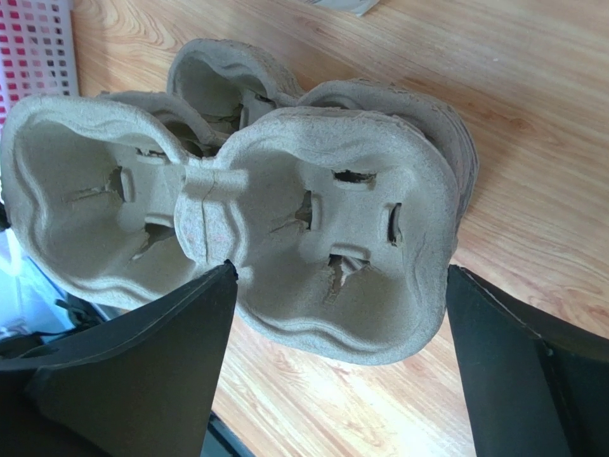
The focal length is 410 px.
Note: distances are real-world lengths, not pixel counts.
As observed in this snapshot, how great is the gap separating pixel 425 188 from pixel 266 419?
1.225 feet

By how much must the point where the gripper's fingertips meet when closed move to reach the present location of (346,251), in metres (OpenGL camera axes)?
(0.009, 0.006, -0.049)

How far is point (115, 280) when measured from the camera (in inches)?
8.54

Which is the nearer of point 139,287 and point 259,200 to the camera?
point 259,200

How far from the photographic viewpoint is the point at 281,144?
0.528ft

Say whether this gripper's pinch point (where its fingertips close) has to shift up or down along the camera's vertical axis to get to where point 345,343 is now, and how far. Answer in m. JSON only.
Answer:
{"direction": "down", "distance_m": 0.031}

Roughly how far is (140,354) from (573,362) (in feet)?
0.262

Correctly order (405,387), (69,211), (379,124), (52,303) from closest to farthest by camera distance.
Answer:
(379,124) < (69,211) < (405,387) < (52,303)

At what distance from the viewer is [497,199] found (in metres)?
0.226

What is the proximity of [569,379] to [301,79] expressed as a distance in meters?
0.265

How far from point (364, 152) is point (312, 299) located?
7.0 cm

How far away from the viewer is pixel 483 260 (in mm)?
241

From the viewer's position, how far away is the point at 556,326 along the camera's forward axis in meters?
0.085

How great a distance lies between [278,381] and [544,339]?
1.184ft

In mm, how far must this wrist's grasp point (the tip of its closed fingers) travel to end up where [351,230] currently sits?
51

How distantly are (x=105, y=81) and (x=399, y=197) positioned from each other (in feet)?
1.338

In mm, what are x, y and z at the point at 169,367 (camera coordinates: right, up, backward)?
(-31, -33, -98)

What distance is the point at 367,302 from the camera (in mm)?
178

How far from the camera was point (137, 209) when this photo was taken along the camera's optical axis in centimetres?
24.0

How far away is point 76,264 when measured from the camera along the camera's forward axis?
22.1cm

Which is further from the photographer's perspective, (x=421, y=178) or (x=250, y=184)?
(x=250, y=184)

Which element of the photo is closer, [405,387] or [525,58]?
[525,58]

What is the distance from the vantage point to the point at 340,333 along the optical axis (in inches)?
6.61

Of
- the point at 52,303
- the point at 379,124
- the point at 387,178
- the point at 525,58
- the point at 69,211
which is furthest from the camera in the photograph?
the point at 52,303

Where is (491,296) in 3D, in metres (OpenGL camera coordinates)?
(0.050, -0.018, -0.106)

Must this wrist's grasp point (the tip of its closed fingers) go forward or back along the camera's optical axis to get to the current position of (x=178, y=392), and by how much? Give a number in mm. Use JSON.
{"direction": "back", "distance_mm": 46}

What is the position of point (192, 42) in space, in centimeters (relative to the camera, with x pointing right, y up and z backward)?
(-6.7, 11.2, -25.0)
